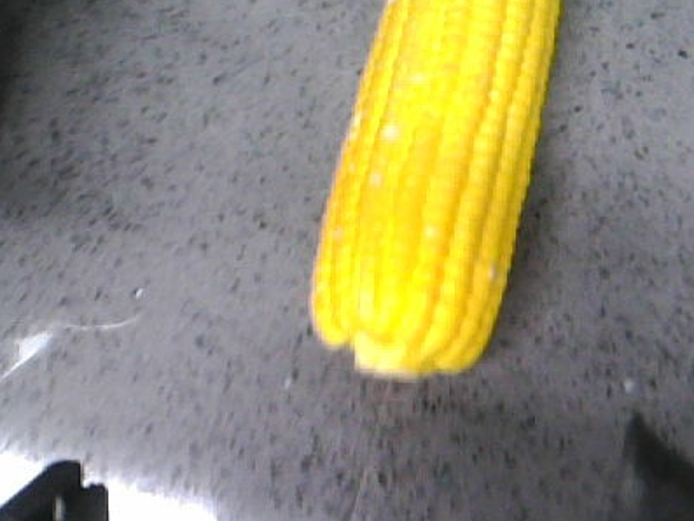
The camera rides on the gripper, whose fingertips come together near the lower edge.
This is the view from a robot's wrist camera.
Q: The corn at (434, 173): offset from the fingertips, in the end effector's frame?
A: Right 0.8 in / up 0.8 in / forward 4.5 in.
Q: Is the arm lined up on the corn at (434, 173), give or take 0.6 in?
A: Nope.
